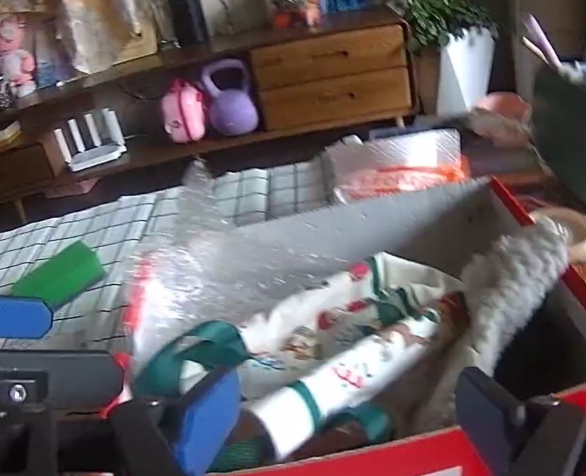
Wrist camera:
How far away does pixel column 242, row 345 sit from the point where this was shot in m?
0.297 m or so.
Measure the straight-line distance from pixel column 274, row 376 to pixel column 417, row 113. (in m)
Just about 1.578 m.
Pixel column 442, row 339 is how far from the camera in m?
It's about 0.271 m away.
Tell me how much more distant pixel column 357, row 251 is than pixel column 485, row 257. (in m)
Approximately 0.105 m.
